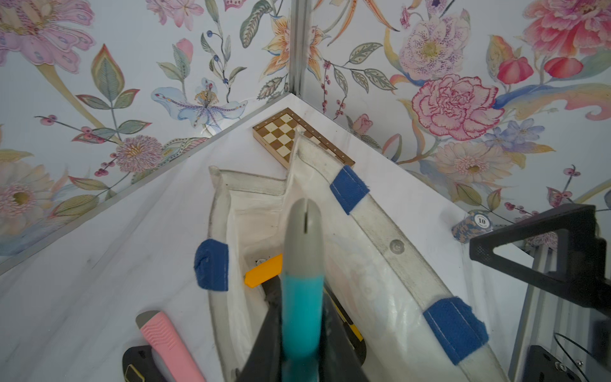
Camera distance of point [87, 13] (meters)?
0.304m
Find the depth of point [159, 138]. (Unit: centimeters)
47.7cm
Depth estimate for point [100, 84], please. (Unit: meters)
0.357m
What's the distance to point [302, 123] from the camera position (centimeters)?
55.5cm
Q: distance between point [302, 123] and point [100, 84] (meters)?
0.391m
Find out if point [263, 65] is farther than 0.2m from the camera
yes
